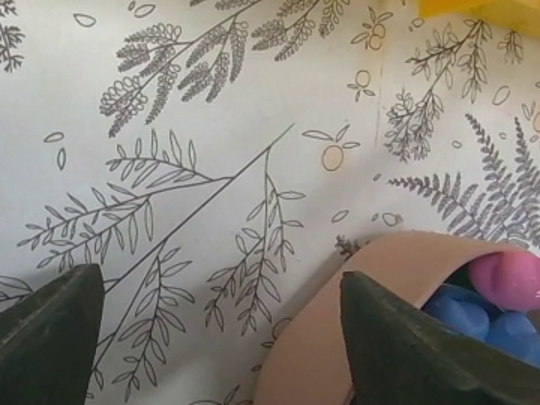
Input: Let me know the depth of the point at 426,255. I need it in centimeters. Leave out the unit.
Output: 16.8
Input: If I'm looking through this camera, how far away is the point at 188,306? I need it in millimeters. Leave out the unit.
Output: 165
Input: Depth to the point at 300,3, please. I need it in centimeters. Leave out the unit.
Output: 17.5
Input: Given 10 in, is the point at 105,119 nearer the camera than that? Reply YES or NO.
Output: YES
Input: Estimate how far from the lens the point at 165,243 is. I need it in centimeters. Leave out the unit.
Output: 15.9
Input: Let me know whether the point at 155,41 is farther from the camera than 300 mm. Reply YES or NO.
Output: NO
